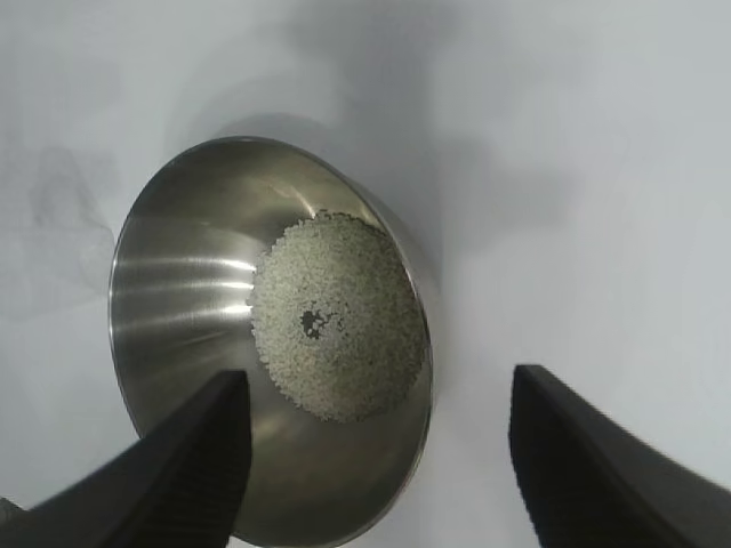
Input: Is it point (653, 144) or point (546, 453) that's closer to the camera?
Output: Going with point (546, 453).
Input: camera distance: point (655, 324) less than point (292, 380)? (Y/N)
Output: Y
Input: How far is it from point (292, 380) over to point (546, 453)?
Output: Best guess: 272 millimeters.
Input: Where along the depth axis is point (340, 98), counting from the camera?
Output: Its depth is about 348 millimeters.
